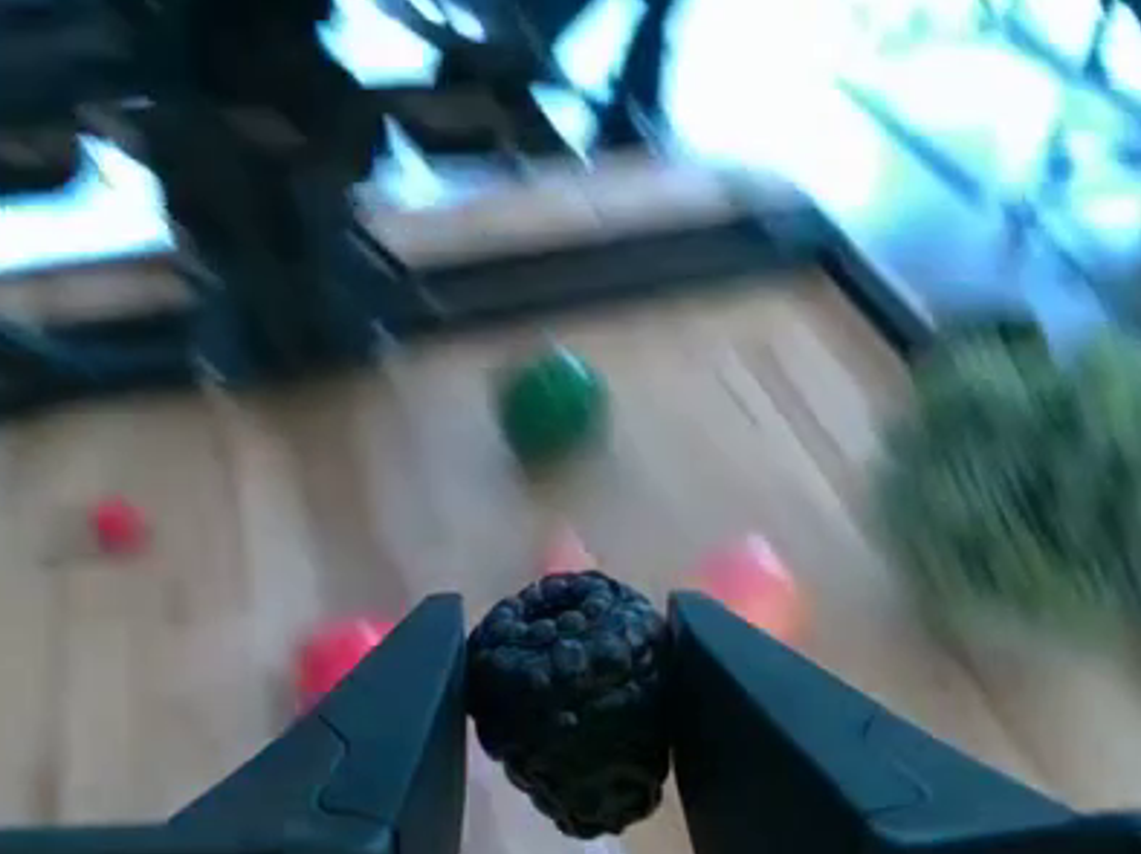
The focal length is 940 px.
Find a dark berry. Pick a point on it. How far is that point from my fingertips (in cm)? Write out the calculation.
Where the fingertips would meet: at (578, 638), depth ≈ 10.9 cm
Dark berry: at (569, 644), depth ≈ 9.4 cm
Forward = object depth - fingertip depth = 9.4 - 10.9 = -1.5 cm
Right of the fingertips ≈ -0.2 cm
Down from the fingertips ≈ -0.2 cm
Total distance = √(forward² + right² + down²) = √((-1.5)² + (-0.2)² + (-0.2)²) = 1.5 cm
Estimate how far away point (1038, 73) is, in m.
3.045
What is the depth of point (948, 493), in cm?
37.0
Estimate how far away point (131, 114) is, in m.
0.283
